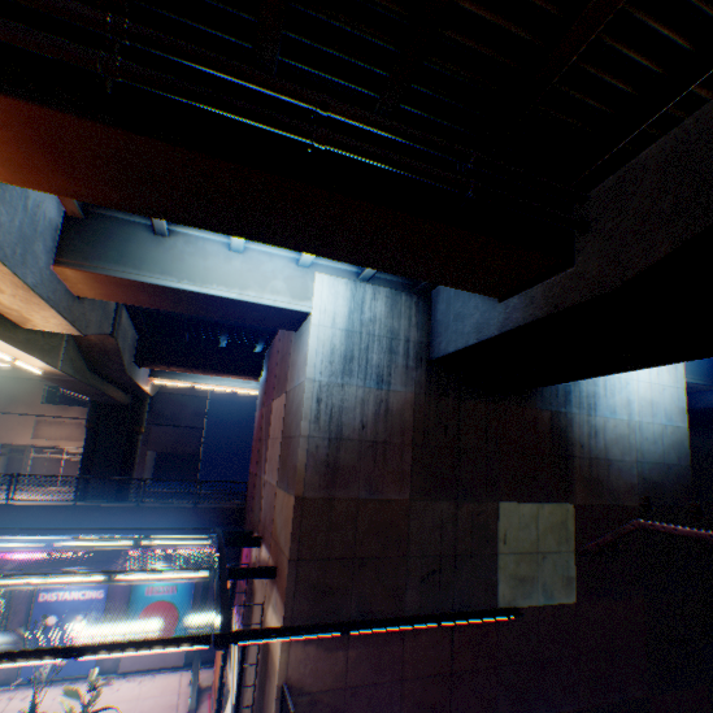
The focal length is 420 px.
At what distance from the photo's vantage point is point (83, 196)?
6.93 meters

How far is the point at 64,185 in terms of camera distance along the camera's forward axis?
6.66 metres

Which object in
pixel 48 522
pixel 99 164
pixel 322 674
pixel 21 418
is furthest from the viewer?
pixel 21 418

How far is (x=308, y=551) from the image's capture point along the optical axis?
10172 mm

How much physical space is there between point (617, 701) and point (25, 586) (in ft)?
55.7

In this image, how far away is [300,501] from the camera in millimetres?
10360

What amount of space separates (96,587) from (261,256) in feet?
55.8

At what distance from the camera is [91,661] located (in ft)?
57.8

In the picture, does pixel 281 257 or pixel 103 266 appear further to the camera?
pixel 281 257

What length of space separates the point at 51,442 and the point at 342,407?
36234 millimetres

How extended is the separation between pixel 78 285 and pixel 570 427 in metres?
15.1

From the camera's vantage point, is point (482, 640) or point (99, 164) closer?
point (99, 164)

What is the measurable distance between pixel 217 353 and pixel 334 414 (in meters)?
12.2

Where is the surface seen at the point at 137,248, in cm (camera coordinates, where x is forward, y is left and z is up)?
(1039, 523, 255)

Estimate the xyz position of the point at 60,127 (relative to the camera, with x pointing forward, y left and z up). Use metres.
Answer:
(5.48, 3.64, 2.80)

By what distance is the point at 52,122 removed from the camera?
5.40m

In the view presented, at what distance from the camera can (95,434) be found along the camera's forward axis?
27709mm

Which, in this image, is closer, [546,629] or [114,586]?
[546,629]

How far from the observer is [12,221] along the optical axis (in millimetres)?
7774

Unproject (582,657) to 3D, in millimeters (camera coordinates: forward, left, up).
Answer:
(12094, -7037, -9382)

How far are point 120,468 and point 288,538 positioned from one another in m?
22.1

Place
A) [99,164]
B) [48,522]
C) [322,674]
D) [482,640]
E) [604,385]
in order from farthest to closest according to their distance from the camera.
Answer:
1. [48,522]
2. [604,385]
3. [482,640]
4. [322,674]
5. [99,164]

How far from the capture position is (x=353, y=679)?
989 centimetres
